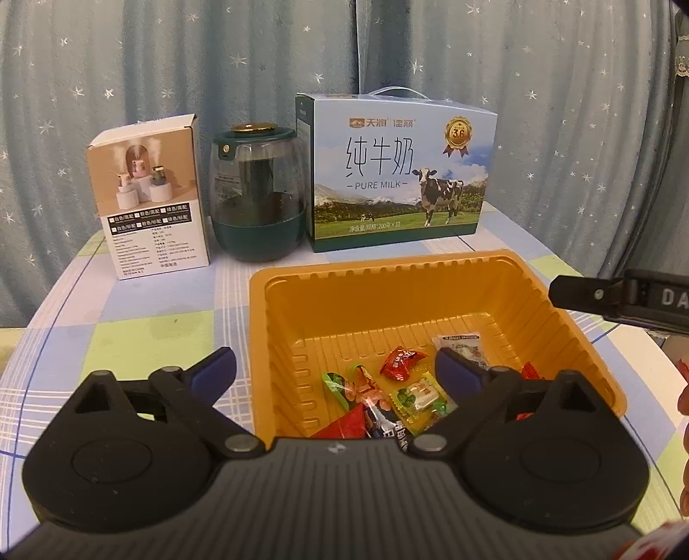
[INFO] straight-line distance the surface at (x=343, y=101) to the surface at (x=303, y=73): 15.6 centimeters
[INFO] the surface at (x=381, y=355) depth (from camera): 28.4 centimeters
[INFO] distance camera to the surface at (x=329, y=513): 4.2 centimeters
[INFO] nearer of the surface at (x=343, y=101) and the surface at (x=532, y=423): the surface at (x=532, y=423)
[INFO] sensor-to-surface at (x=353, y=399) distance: 22.8 centimeters
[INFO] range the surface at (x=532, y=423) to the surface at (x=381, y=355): 22.9 centimeters
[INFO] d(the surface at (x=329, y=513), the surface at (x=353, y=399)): 19.5 centimeters
